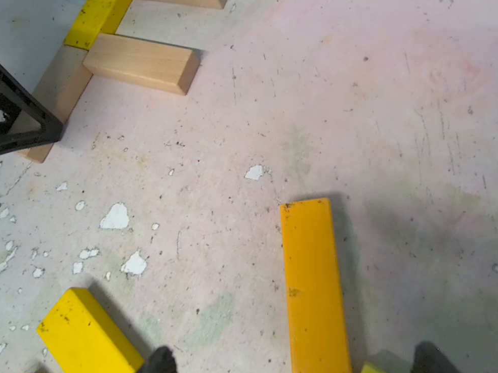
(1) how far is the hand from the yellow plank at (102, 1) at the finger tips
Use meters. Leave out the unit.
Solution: 0.308
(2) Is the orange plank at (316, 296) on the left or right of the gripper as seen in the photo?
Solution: right
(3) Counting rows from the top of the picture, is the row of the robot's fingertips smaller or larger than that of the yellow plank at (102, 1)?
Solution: larger
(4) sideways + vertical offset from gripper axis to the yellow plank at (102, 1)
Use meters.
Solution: left by 0.158, then up by 0.073
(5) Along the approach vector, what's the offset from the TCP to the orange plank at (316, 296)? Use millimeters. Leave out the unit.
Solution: 69
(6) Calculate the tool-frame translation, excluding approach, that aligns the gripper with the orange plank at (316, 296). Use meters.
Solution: right by 0.016, then down by 0.051
